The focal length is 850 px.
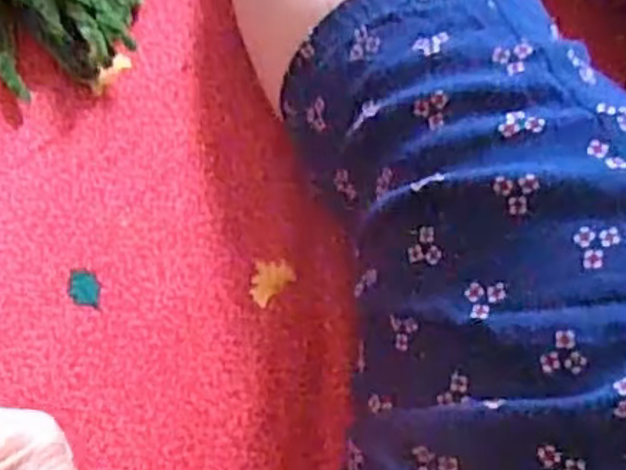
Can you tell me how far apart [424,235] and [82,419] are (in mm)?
201

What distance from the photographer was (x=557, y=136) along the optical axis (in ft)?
1.088

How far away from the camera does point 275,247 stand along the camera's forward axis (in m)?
0.458

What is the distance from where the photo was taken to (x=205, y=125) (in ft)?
1.538

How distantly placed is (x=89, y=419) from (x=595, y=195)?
0.260 metres

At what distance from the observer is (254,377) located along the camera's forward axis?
434 millimetres

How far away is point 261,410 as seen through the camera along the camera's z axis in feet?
1.407

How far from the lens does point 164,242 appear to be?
44.4cm

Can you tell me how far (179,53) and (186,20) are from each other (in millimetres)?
21

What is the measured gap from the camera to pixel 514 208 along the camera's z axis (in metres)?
0.323

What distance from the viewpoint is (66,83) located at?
0.461m

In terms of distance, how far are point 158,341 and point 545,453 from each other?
20.5cm

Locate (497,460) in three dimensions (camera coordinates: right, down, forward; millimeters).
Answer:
(66, 83, 313)

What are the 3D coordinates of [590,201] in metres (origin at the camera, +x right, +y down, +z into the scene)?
(0.098, -0.011, 0.319)

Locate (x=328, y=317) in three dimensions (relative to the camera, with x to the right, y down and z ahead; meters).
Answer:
(0.007, 0.044, 0.452)

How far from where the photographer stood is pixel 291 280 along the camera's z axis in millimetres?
454

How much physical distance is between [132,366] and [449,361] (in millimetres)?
176
